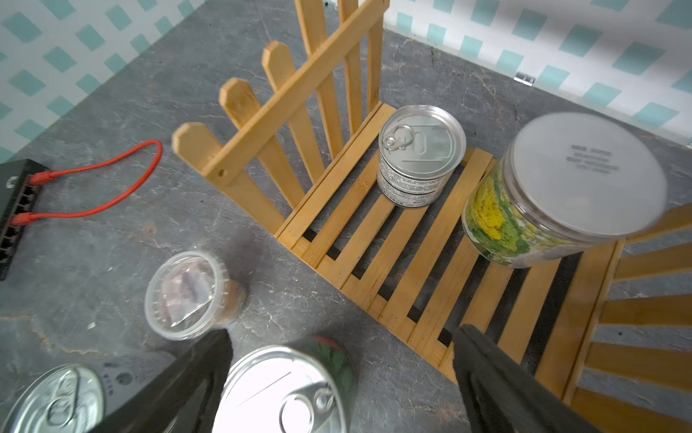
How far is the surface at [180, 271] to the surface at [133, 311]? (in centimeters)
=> 11.7cm
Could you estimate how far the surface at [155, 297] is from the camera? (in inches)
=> 8.2in
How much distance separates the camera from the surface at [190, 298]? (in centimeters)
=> 21.1cm
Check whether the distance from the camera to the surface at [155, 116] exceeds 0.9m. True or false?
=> false
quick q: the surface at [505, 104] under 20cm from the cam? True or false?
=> false
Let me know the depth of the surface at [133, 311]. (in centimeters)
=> 27.3cm
